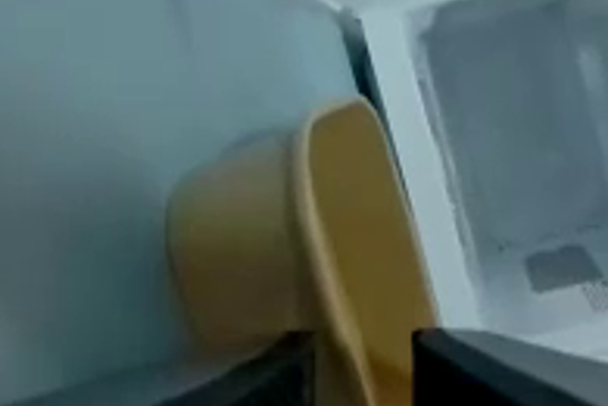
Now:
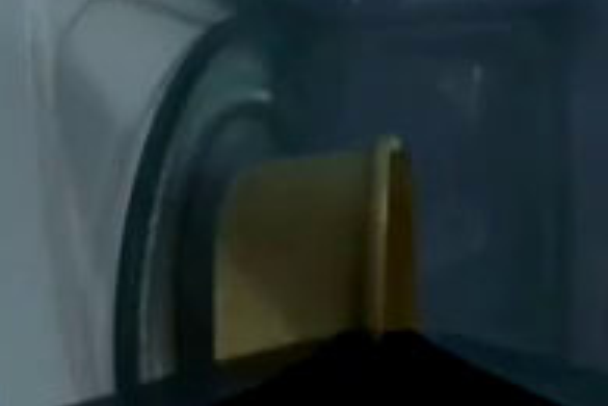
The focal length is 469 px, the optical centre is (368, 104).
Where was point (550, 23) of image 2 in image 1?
[556, 10]
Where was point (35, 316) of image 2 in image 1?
[417, 133]
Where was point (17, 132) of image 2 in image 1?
[406, 81]
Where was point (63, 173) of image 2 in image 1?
[416, 91]
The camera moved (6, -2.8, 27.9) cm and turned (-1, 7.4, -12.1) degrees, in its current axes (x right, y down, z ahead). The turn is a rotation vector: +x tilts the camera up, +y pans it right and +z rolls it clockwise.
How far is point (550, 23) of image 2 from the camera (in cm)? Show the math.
In image 1: (556, 10)
Lens distortion: too large to triangulate
Depth by eye: about 29.1 cm
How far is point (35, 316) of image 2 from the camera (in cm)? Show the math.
In image 1: (417, 133)
Lens distortion: too large to triangulate
Depth by eye: about 8.6 cm
